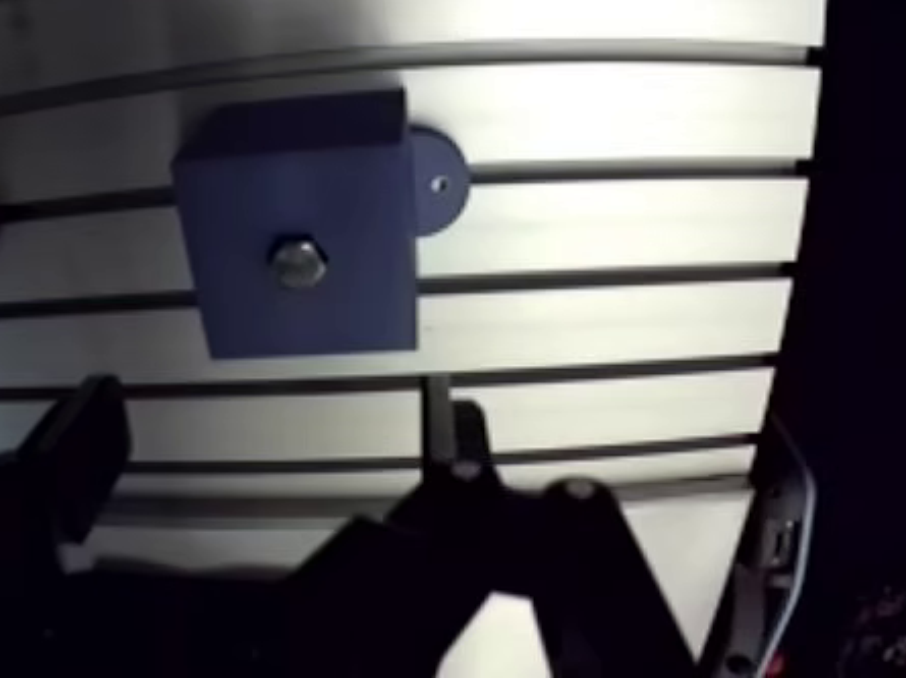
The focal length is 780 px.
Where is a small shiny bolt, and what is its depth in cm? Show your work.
Position in the image: (298, 257)
Opposite edges: (271, 263), (326, 263)
Span in the image = 326 − 271 = 55 px
Real span ≈ 1.8 cm
Distance = focal length × real span ÷ span in the image = 780 × 1.8 ÷ 55 = 25.5 cm
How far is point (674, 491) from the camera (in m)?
0.392
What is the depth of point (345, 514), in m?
0.400
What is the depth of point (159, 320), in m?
0.349
